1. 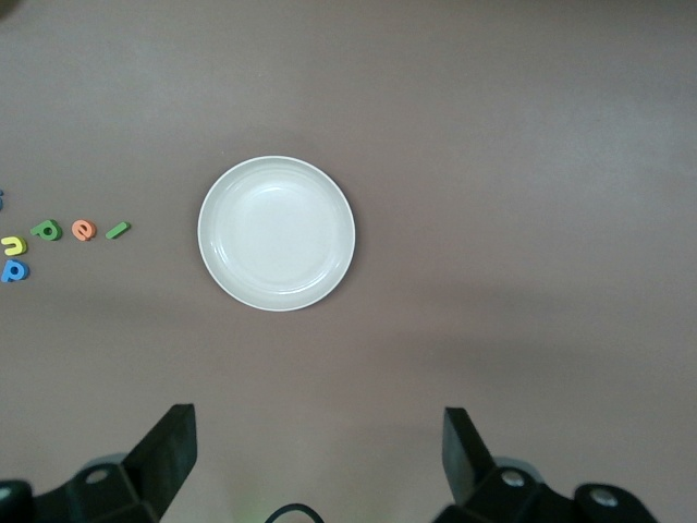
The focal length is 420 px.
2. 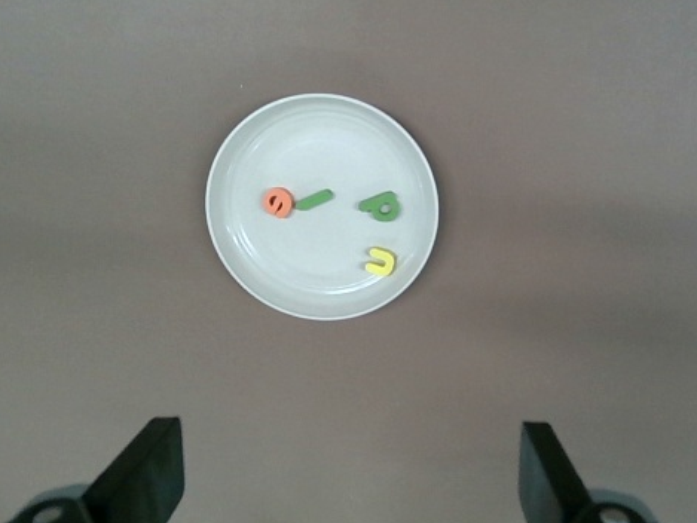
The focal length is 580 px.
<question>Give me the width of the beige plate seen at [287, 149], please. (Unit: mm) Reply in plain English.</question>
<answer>200 mm wide.</answer>
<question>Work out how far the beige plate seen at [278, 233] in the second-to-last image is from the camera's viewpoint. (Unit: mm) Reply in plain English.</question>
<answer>Depth: 553 mm.</answer>
